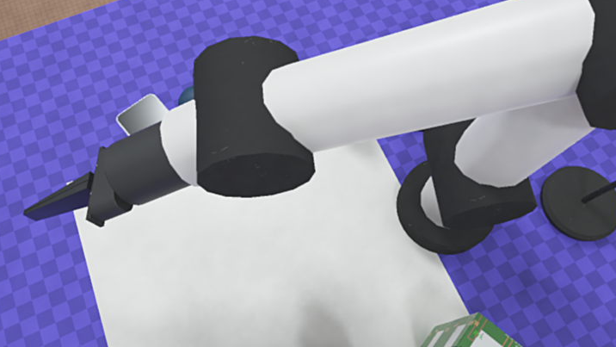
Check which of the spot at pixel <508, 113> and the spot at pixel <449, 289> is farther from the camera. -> I think the spot at pixel <449, 289>.
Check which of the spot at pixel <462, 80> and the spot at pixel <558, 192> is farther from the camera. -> I think the spot at pixel <558, 192>.
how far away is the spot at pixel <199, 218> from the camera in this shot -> I'd estimate 687 mm.
